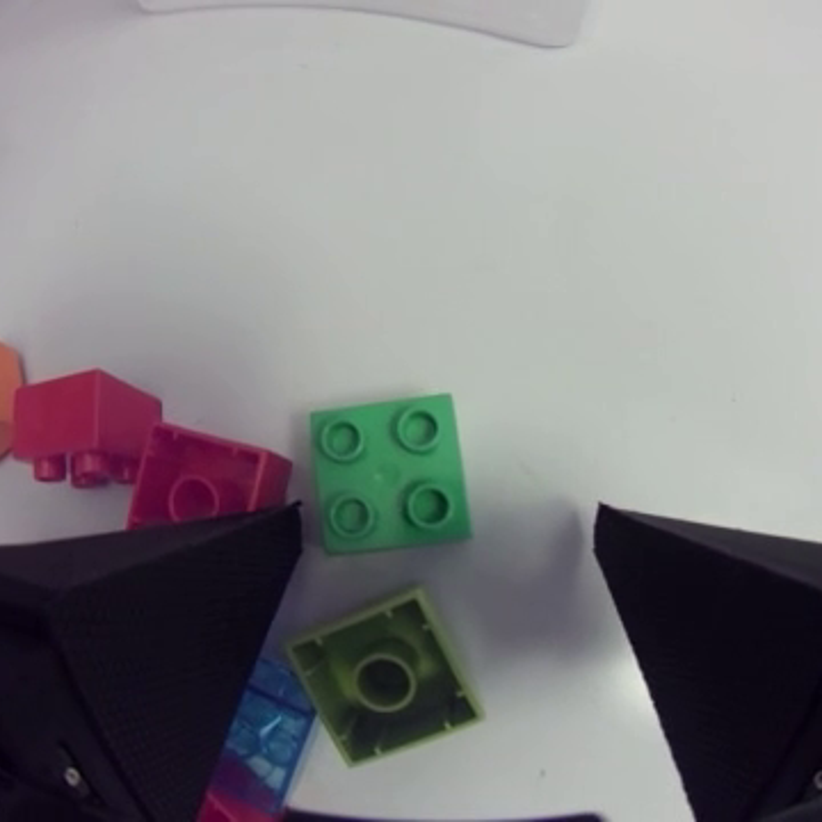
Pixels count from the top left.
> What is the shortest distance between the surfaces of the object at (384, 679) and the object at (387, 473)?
1 centimetre
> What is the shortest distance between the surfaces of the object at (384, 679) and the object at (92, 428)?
6 centimetres
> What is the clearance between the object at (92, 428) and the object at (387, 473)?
5 centimetres
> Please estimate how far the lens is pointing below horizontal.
76 deg
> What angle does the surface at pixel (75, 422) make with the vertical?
89 deg
